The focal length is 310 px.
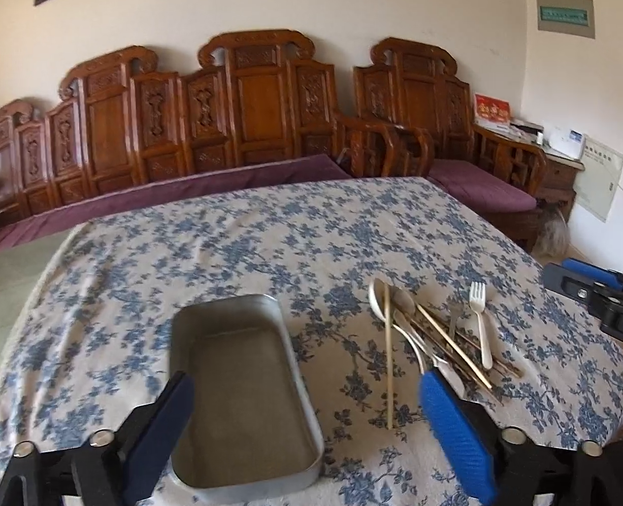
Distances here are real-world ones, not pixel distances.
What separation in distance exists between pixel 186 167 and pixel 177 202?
2.139ft

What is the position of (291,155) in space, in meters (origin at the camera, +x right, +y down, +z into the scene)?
(-0.091, -0.447, 1.379)

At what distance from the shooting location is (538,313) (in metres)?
0.391

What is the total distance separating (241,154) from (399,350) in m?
1.198

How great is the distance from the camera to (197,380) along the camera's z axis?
0.999ft

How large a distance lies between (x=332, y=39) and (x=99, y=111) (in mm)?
1131

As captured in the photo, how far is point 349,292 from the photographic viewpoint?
436mm

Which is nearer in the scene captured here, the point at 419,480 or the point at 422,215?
the point at 419,480

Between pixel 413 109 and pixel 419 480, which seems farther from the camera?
pixel 413 109

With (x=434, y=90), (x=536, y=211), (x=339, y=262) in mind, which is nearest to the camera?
(x=339, y=262)

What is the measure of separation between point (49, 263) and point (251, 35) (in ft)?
3.991

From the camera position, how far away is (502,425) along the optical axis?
248 millimetres

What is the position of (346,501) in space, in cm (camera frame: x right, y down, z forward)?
(3.0, 20.6, 19.9)

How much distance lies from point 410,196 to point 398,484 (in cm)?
66.6

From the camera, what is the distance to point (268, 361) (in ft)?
1.081

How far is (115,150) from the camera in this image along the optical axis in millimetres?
1162

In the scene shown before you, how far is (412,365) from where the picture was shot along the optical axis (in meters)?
0.325

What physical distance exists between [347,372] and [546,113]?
212.3 cm

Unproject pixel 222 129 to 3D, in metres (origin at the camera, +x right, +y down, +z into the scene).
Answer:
(-0.388, -0.552, 1.266)

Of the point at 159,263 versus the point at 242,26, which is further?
the point at 242,26

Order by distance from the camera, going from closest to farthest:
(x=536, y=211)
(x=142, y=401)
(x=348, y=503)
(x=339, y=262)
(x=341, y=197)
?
(x=348, y=503), (x=142, y=401), (x=339, y=262), (x=341, y=197), (x=536, y=211)

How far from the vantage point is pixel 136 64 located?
1.070m

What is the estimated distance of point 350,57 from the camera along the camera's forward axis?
1.315m
